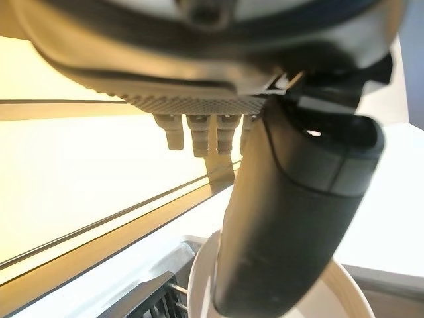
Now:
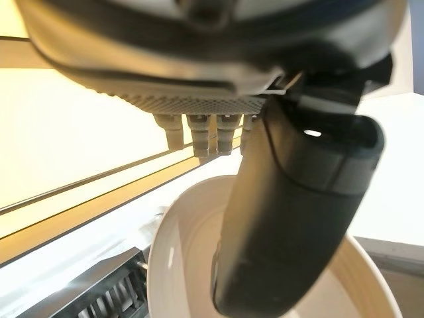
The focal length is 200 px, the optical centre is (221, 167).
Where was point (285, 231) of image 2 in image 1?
on the gripper
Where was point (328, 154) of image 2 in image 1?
on the gripper
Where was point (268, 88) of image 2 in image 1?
on the gripper
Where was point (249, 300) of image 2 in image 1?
on the gripper
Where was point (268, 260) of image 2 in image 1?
on the gripper
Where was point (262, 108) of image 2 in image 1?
on the gripper
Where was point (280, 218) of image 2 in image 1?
on the gripper
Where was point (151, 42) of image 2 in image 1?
on the gripper
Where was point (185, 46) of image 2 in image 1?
on the gripper
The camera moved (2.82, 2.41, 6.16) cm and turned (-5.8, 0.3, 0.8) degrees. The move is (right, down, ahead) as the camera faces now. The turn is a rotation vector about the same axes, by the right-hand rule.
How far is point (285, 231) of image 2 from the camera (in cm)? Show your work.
In image 1: it moves with the camera, so can't triangulate
Depth ≈ 6.7 cm
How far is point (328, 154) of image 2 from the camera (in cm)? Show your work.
In image 1: it moves with the camera, so can't triangulate
Depth ≈ 5.2 cm
